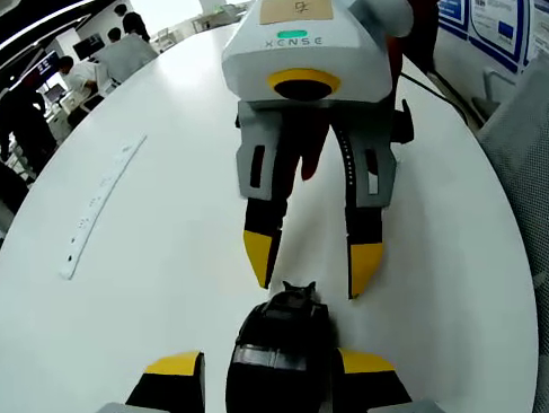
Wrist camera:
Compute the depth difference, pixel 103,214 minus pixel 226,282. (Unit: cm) ~9.5 centimetres
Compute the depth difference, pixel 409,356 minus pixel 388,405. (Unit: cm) ~8.4 centimetres
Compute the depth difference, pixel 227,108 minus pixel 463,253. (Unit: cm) ~21.9 centimetres
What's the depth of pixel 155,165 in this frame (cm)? ~33.0 centimetres
